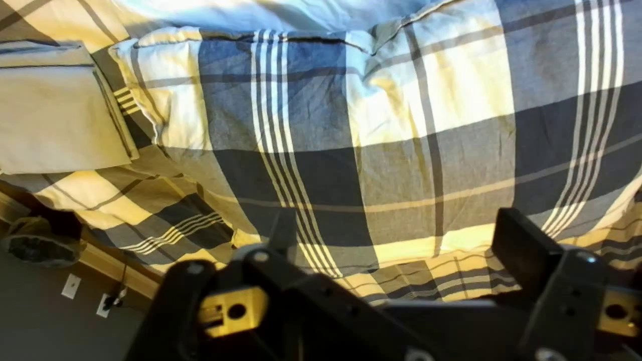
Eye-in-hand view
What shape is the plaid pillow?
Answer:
Roughly rectangular
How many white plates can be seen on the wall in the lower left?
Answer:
There are two white plates on the wall.
The surface at (x=211, y=128) vs the surface at (x=57, y=130), which is nearer the lens?
Answer:
the surface at (x=211, y=128)
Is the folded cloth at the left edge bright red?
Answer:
No, it's beige-grey.
Of the two, the surface at (x=310, y=259) and the bed seen at (x=165, y=220), which one is farther back?
Answer:
the bed seen at (x=165, y=220)
